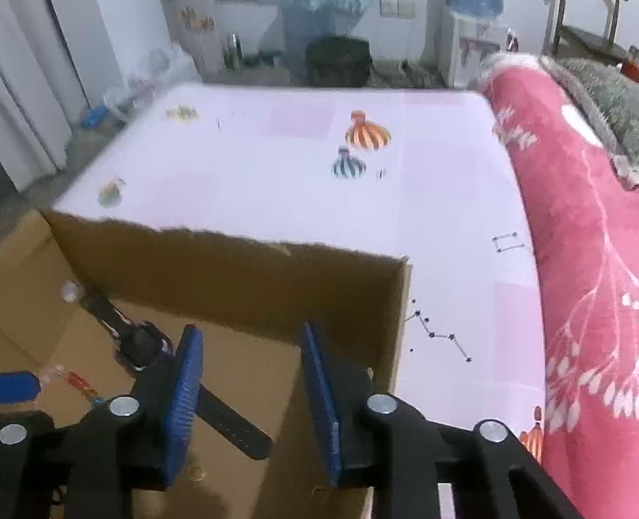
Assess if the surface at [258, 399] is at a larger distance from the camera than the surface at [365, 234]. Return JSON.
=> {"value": false}
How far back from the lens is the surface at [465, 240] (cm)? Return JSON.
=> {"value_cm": 34.4}
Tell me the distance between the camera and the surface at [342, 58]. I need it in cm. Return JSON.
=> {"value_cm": 136.1}
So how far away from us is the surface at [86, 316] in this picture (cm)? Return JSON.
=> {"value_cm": 30.4}
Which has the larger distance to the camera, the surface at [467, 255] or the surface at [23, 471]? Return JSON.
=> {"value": "surface at [467, 255]"}
